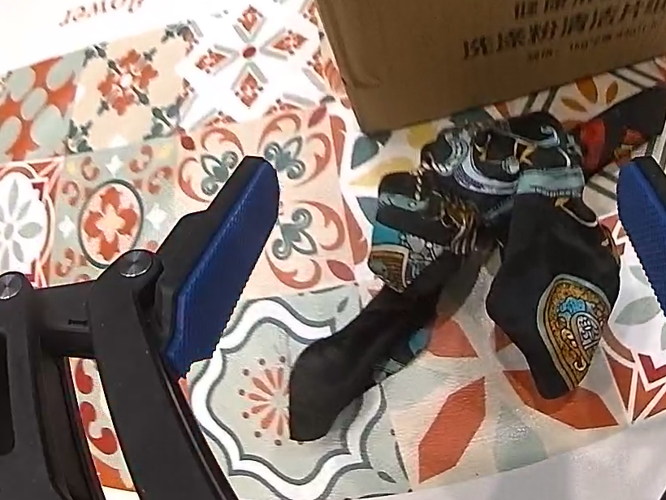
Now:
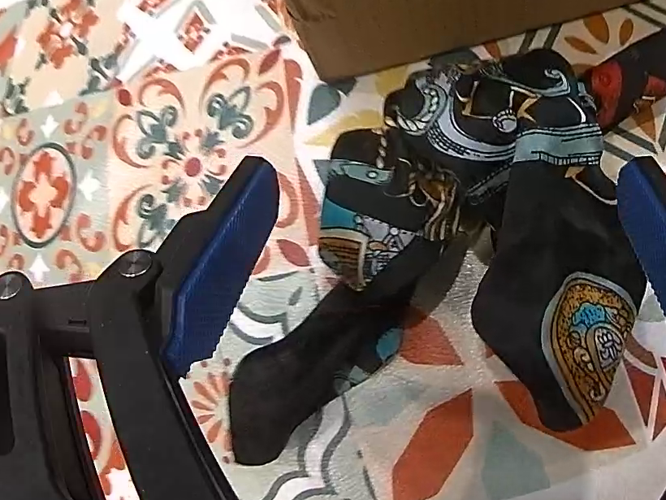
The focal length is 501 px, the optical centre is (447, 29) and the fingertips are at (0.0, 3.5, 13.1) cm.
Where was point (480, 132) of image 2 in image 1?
[492, 172]
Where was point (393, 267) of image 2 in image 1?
[427, 273]
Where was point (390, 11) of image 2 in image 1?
[421, 80]
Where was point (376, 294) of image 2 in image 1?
[413, 295]
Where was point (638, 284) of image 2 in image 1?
[612, 287]
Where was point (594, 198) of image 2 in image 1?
[576, 221]
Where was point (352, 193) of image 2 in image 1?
[397, 217]
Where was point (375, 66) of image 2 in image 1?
[407, 121]
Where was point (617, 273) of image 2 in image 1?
[596, 277]
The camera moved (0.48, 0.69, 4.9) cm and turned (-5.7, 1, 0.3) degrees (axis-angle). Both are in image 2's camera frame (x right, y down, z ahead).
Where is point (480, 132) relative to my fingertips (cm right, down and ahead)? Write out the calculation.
In image 1: (492, 172)
Lens distortion: too large to triangulate
Estimated depth ≈ 12.7 cm
Right of the camera = (x - centre x) × depth / focal length = (480 - 447) × 12.7 / 501 = 0.8 cm
Down from the camera = (y - centre y) × depth / focal length = (132 - 29) × 12.7 / 501 = 2.6 cm
From the fingertips = (right, down, depth) - fingertips = (0.8, 2.6, 12.7) - (0.0, 3.5, 13.1) = (0.8, -0.9, -0.4) cm
Between the fingers? yes
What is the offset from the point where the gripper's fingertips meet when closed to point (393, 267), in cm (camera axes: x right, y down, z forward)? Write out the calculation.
In image 1: (427, 273)
Lens distortion: too large to triangulate
Estimated depth ≈ 11.9 cm
Right of the camera ≈ -1.4 cm
Down from the camera ≈ 6.2 cm
From the fingertips = (right, down, depth) - fingertips = (-1.4, 6.2, 11.9) - (0.0, 3.5, 13.1) = (-1.4, 2.7, -1.2) cm
Between the fingers? no
